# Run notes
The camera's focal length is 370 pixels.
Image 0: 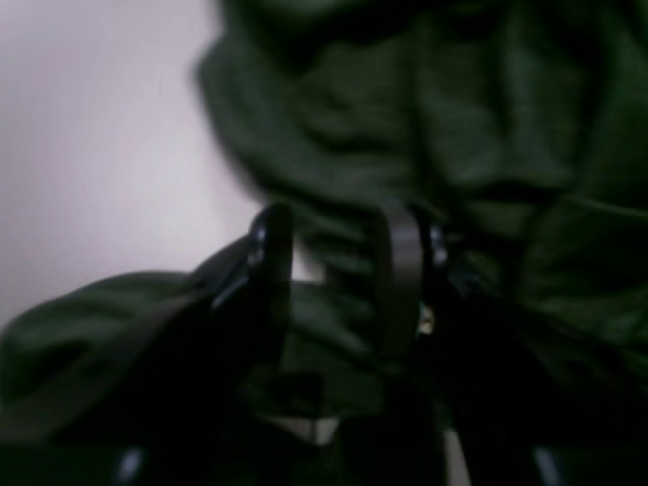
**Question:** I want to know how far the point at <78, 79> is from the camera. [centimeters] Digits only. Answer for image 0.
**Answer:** 16.0

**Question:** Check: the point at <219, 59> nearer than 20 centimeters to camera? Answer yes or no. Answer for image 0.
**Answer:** yes

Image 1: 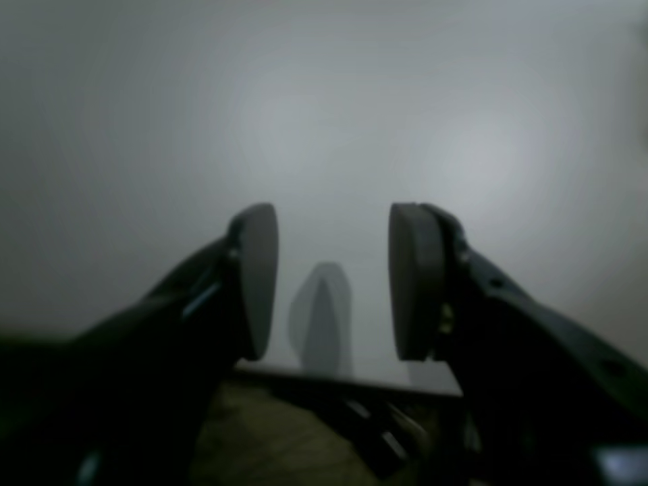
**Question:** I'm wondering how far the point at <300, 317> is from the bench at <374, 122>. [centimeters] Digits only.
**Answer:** 9.4

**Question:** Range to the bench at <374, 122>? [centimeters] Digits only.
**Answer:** 16.8

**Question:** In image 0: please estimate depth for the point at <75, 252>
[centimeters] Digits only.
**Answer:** 14.8

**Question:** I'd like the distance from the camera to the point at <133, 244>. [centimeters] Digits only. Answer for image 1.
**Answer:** 16.7

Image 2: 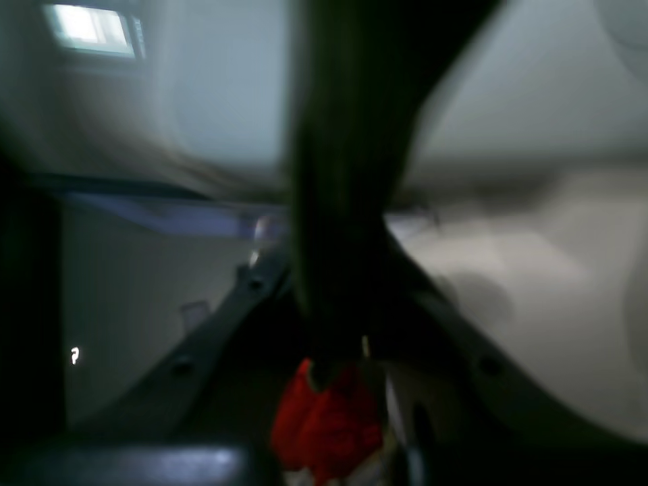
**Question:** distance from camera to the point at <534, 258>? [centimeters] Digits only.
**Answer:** 52.5

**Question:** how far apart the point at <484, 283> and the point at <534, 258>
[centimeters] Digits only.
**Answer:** 11.3

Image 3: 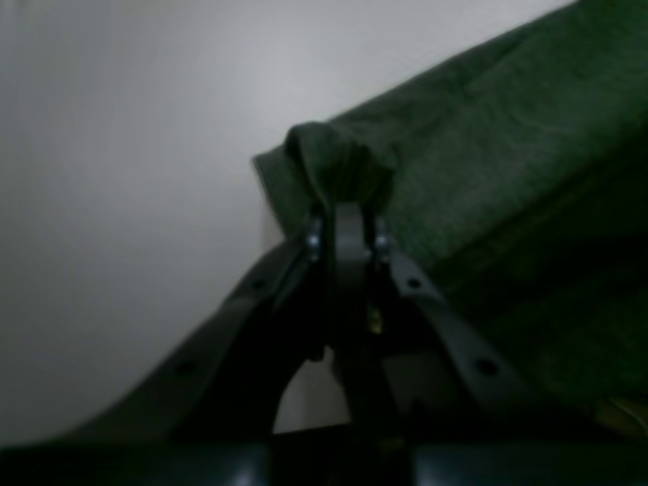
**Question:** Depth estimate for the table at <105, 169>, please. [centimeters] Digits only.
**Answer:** 20.6

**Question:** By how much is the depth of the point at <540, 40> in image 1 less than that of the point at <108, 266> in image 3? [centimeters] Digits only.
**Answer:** 4.9

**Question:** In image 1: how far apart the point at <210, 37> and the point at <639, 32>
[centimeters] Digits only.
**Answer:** 20.5

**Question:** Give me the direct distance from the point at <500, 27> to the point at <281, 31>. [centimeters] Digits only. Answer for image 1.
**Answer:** 10.4

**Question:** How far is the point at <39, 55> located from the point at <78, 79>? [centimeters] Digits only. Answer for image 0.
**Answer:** 2.2

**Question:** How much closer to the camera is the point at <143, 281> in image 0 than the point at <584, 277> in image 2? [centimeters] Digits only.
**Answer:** 30.6

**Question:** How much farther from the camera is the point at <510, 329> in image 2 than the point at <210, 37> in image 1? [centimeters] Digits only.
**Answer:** 38.6

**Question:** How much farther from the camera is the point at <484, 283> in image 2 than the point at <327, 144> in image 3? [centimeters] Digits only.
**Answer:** 49.7

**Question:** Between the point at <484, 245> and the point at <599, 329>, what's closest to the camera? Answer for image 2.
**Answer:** point at <599, 329>

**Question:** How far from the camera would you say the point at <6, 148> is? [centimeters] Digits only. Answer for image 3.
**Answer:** 21.0

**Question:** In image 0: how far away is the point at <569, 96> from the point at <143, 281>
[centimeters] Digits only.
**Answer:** 17.3

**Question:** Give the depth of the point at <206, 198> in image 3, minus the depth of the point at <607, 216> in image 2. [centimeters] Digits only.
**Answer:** -22.6

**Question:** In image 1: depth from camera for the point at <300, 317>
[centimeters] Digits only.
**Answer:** 16.2

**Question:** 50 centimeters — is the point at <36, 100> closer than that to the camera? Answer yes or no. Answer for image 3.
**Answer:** yes

